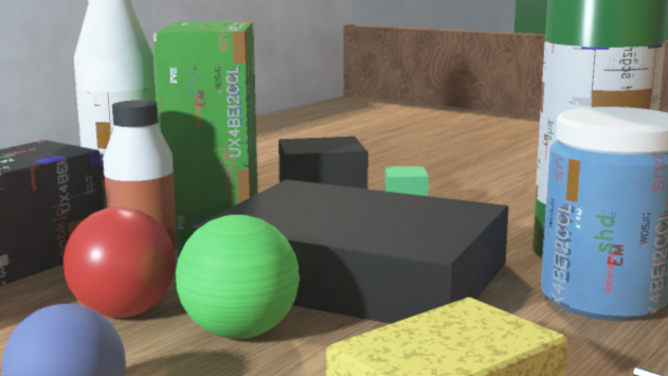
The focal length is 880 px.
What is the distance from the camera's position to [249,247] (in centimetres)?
47.2

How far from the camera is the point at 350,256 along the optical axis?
0.522 metres

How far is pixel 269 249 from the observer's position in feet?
1.565

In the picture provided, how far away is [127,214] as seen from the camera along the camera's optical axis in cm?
51.3

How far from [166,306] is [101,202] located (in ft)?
0.427

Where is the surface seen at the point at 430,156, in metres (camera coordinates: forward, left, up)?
(0.937, -0.101, 0.033)

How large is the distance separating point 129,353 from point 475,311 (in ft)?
0.623

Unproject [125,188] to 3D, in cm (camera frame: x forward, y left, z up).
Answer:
(57.5, 13.8, 0.0)

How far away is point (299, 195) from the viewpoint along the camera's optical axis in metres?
0.635

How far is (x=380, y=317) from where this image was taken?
0.524m

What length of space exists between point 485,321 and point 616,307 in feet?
0.357

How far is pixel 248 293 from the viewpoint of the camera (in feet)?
1.531

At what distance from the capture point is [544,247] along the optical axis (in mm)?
553

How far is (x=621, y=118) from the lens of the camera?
20.71 inches

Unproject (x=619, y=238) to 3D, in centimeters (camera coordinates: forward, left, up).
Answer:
(50.9, -16.1, -2.9)
